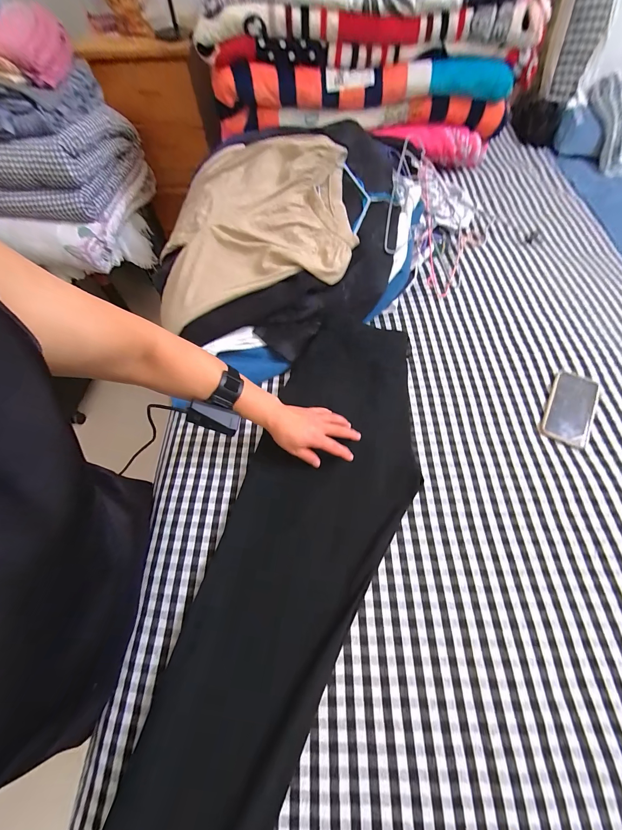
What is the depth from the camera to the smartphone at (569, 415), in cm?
61.0
